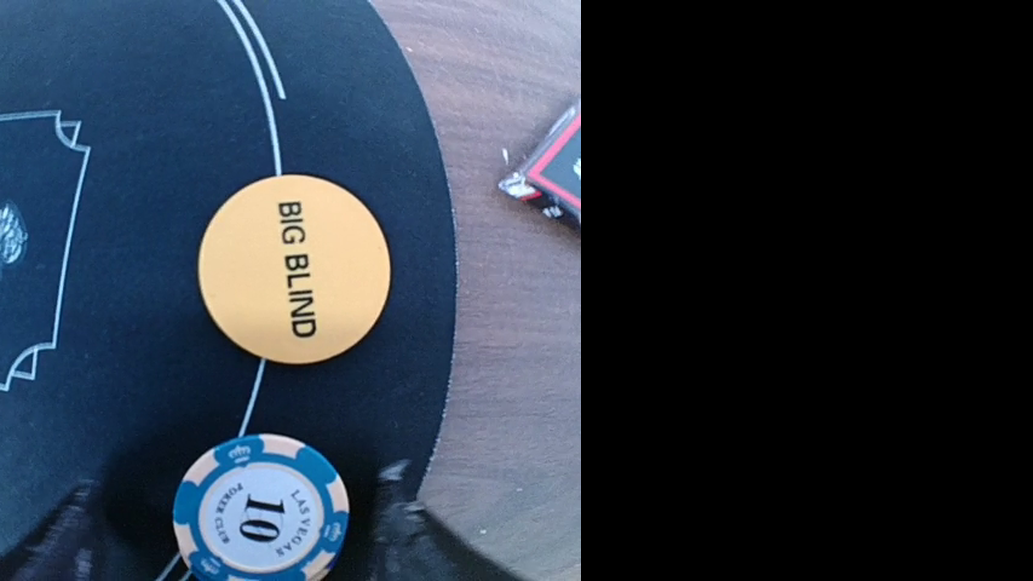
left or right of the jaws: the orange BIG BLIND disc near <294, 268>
right
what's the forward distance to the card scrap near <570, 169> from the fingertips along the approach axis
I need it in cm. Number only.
4.3
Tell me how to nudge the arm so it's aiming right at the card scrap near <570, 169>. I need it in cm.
right 10.9 / up 8.3
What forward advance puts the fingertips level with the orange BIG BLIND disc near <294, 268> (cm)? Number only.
3.1
